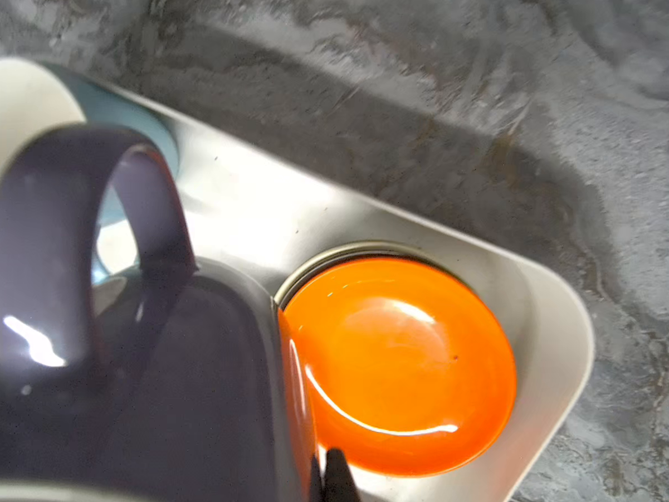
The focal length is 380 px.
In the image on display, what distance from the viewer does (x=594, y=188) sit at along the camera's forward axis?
25.3 centimetres

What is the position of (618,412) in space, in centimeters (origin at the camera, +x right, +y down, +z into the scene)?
(20.2, 10.9, 28.0)

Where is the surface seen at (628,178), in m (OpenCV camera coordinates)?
(0.185, -0.043, 0.250)

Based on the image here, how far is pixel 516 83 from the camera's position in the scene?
24.6 cm

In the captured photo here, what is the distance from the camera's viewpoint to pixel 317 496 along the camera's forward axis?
0.246 ft

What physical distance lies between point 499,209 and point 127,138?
24.6 cm

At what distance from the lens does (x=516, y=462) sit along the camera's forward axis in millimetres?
219

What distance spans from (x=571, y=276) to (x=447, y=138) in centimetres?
12.2

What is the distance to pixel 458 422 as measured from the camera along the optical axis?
0.245m

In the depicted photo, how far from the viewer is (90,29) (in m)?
0.265

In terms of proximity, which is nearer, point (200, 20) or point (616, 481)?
point (200, 20)

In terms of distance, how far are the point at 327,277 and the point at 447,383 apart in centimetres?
10.1

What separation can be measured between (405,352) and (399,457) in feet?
0.233

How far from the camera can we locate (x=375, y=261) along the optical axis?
0.725 feet

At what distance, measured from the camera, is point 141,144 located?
7.0 cm

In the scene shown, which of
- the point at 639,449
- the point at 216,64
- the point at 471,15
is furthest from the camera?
the point at 639,449

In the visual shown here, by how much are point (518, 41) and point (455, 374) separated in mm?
197

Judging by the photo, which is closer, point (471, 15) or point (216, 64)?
point (471, 15)

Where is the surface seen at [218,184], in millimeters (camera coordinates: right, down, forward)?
(-88, -46, 275)

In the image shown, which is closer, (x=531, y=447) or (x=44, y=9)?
(x=531, y=447)

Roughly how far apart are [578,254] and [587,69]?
0.356 feet

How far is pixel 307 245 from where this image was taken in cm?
27.7

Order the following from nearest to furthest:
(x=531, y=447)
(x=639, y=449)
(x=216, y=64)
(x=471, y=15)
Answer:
(x=531, y=447) < (x=471, y=15) < (x=216, y=64) < (x=639, y=449)
